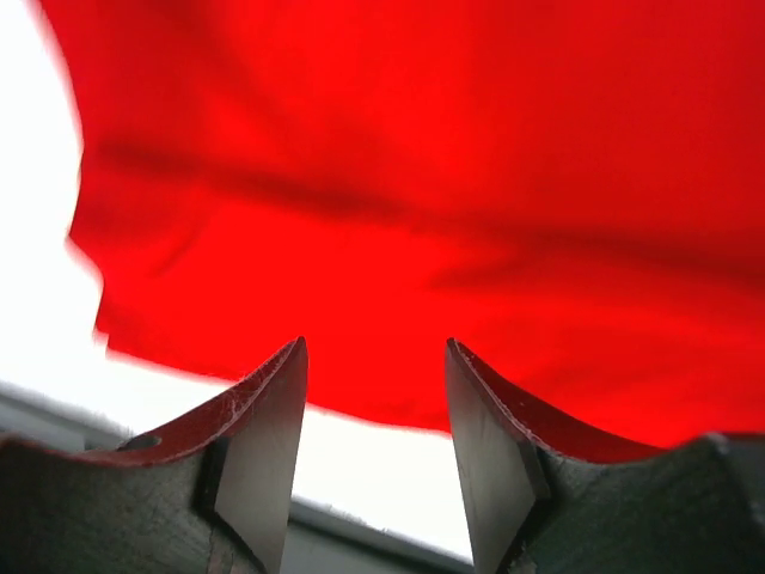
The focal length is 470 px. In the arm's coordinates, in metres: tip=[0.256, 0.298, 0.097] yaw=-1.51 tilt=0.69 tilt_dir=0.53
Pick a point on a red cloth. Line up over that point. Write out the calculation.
Red cloth: pixel (527, 179)
Going straight down, the gripper lands at: (431, 293)
Offset right in the image: about 0.038 m
Offset up in the image: about 0.052 m
Image right, in the arm's axes = (cos(yaw), sin(yaw)) = (cos(-1.51), sin(-1.51)) = (0.061, -0.998)
Image up, in the arm's axes = (-sin(yaw), cos(yaw)) = (0.998, 0.061)
Move = offset right * image right + offset up * image up = 0.038 * (0.061, -0.998) + 0.052 * (0.998, 0.061) = (0.054, -0.035) m
Goal = tip + move = (0.256, 0.298) + (0.054, -0.035) = (0.310, 0.263) m
Length of the move = sqrt(0.054^2 + (-0.035)^2) = 0.064 m
Already lined up (within 0.02 m)? 0.064 >= 0.02, so no
